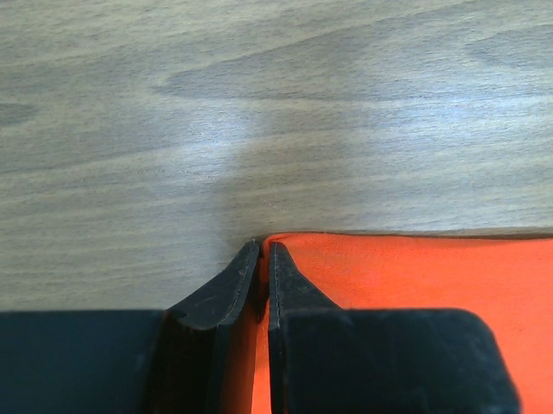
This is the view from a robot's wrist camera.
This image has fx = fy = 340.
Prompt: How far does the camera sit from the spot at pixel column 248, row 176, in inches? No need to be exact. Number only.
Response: 6

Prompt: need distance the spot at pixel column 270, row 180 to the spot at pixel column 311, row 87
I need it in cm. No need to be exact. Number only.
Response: 4

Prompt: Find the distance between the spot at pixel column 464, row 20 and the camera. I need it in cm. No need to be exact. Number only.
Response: 13

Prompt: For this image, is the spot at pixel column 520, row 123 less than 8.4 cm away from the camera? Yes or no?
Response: No.

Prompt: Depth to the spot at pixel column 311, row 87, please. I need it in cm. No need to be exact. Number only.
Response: 13

